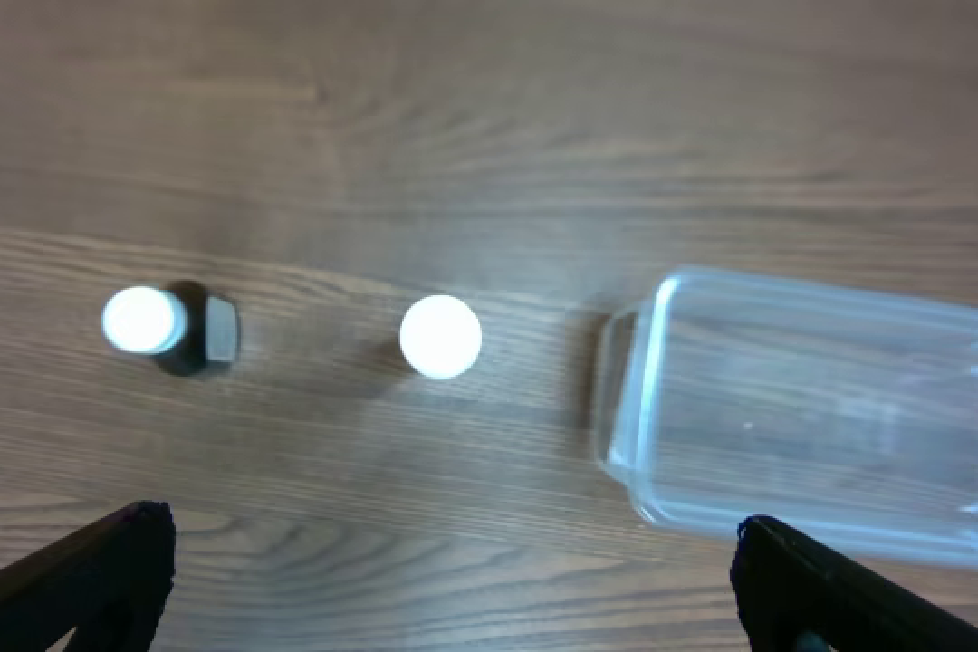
Q: How far to the left or right of where the gripper is pointing is the container at pixel [808, 401] (mm)? Return JSON. Positive means right.
A: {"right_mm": 246}
Q: Along the gripper's pointing direction, would the container at pixel [808, 401] lie beyond a 400 millimetres advance? Return JSON.
A: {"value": false}
